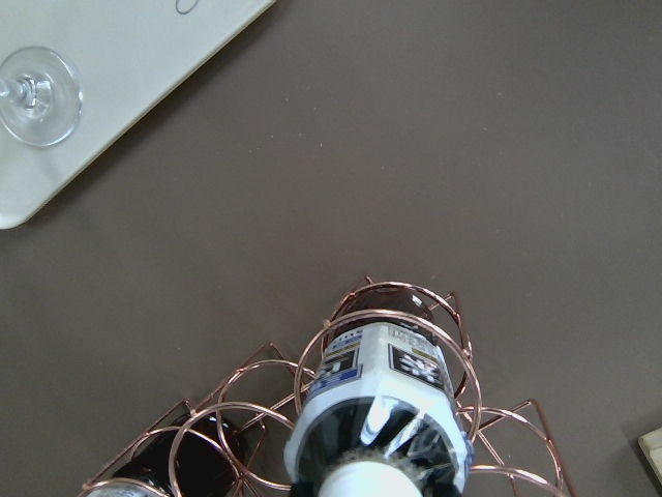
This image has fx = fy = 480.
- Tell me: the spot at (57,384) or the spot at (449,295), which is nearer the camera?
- That would be the spot at (449,295).
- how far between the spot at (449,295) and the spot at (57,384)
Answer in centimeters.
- 31.7 centimetres or so.
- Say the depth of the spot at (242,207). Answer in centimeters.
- That's 34.2 centimetres.
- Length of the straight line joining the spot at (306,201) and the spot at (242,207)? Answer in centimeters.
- Roughly 4.7 centimetres in a straight line.
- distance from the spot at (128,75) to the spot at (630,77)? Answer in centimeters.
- Looks like 33.1 centimetres.
